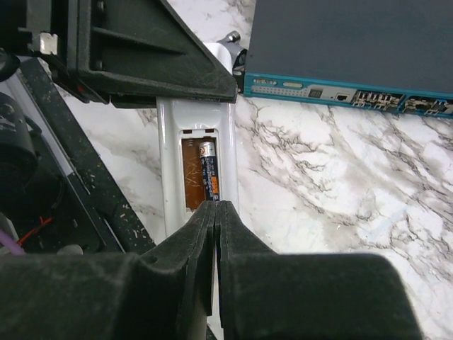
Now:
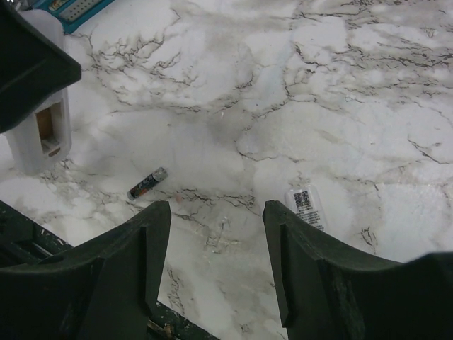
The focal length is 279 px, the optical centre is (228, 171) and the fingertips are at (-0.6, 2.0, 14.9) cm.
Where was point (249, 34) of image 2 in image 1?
[378, 188]
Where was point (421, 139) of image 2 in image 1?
out of view
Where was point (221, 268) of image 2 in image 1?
out of view
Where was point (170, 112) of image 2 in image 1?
[298, 200]
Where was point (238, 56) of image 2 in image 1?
[365, 196]
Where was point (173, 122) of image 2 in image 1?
[298, 207]
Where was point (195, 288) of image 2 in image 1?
out of view
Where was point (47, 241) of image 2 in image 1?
[121, 225]
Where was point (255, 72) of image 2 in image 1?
[373, 214]
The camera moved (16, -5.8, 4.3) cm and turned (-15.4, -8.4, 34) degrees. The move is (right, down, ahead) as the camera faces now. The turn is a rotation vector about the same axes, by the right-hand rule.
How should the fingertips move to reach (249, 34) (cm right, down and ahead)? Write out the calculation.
In image 1: (378, 188)
Lens distortion: small
With the camera's turn undone = (378, 188) rotated by (15.4, 8.4, -34) degrees = (403, -2)
Disparity in x = 403 - 249 = 154 px
Pixels from centre = 403 - 228 = 175 px
Depth = (focal length * move right - pixels from centre * move ahead) / disparity = (279 * 16 - 175 * 4.3) / 154 = (4464 - 752.5) / 154 = 3711.5 / 154 = 24.1 cm
Right of the camera = (x - centre x) * depth / focal length = (249 - 228) * 24.1 / 279 = 1.8 cm
Down from the camera = (y - centre y) * depth / focal length = (34 - 171) * 24.1 / 279 = -11.8 cm
From the fingertips = (right, down, depth) - fingertips = (1.8, -11.8, 24.1) - (-0.6, 2.0, 14.9) = (2.4, -13.8, 9.2) cm
Between the fingers? no
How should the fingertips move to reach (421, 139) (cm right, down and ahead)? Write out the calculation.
In image 1: out of view, so can't triangulate
Depth by eye: about 19.0 cm
Right of the camera: about 13.3 cm
Down from the camera: about -2.2 cm
From the fingertips = (right, down, depth) - fingertips = (13.3, -2.2, 19.0) - (-0.6, 2.0, 14.9) = (13.9, -4.2, 4.1) cm
Between the fingers? no
